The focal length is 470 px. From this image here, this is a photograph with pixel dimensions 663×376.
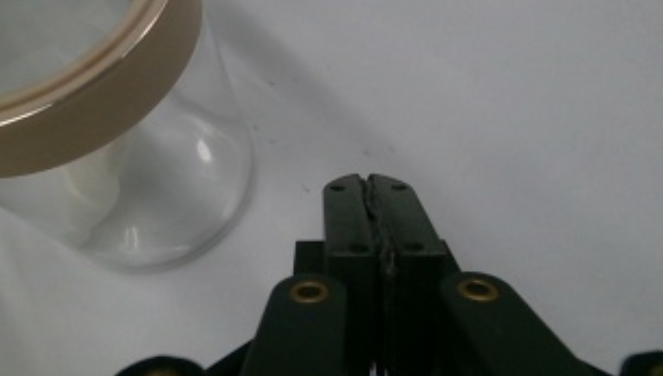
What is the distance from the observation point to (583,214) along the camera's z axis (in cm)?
17.0

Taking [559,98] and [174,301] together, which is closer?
[174,301]

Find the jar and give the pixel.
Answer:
(70,92)

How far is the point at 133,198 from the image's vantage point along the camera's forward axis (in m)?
0.18

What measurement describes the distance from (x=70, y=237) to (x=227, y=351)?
0.08 metres

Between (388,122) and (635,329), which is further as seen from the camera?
(388,122)

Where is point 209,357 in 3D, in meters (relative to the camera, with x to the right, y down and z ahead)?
(-0.040, 0.056, 0.156)

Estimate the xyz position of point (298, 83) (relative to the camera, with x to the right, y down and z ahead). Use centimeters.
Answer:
(-1.4, -4.5, 20.2)

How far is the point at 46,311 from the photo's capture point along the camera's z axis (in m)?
0.17

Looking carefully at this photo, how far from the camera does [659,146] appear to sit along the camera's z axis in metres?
0.18

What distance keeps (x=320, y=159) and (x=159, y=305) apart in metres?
0.08

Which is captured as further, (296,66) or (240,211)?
(296,66)

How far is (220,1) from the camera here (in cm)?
22.5

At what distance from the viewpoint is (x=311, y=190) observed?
0.18 m

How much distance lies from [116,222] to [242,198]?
4.9cm

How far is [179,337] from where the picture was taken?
0.16m

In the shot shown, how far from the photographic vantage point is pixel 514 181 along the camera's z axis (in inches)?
6.98
